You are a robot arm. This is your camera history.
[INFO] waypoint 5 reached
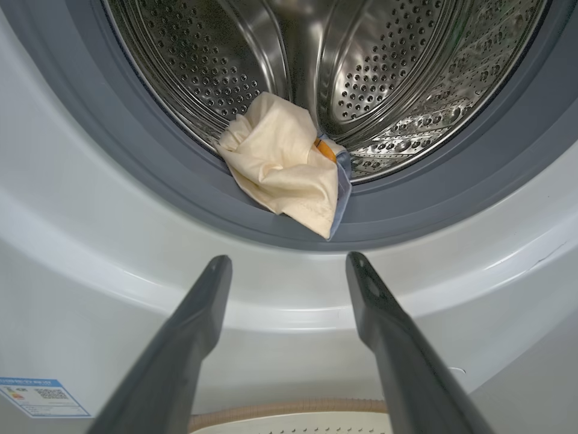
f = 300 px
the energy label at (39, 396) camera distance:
23.8 cm
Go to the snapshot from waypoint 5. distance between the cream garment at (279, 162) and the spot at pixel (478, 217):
14.0 cm
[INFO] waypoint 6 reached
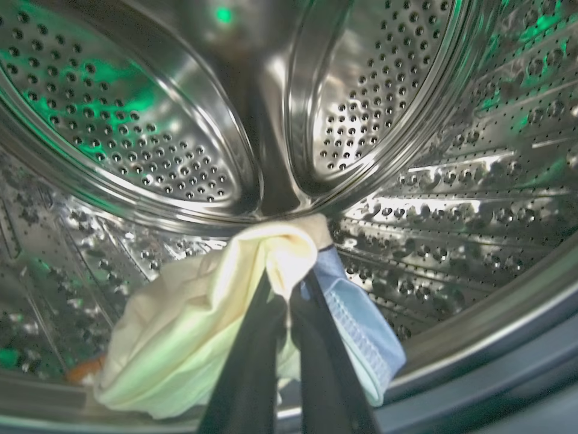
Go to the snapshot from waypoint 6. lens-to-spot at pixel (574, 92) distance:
21.5 cm
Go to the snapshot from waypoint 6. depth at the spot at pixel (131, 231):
34.2 cm
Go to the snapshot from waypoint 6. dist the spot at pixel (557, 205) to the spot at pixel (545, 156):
4.2 cm
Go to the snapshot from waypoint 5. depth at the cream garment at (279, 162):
21.7 cm
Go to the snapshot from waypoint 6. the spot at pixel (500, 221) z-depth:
25.9 cm
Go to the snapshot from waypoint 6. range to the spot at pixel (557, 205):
22.5 cm
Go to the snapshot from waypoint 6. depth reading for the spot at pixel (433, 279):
28.8 cm
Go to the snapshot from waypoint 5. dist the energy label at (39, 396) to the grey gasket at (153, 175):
22.6 cm
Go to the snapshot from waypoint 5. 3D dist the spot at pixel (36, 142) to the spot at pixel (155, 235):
6.8 cm
